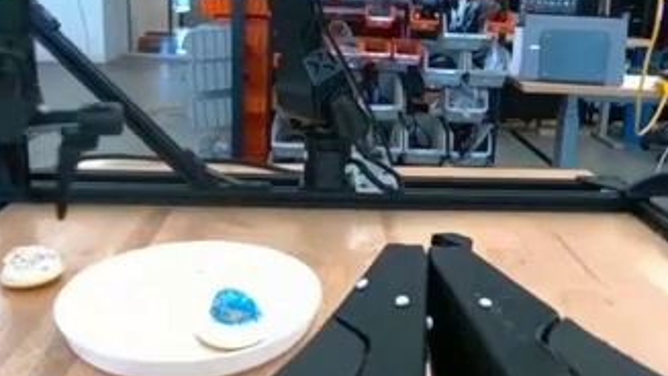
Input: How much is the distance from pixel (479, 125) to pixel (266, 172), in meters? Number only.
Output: 1.59
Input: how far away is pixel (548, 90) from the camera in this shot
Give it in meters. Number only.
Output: 2.04
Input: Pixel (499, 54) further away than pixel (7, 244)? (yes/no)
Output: yes
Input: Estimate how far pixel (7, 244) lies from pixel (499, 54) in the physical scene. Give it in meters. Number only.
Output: 1.96
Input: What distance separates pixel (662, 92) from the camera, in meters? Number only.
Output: 2.08
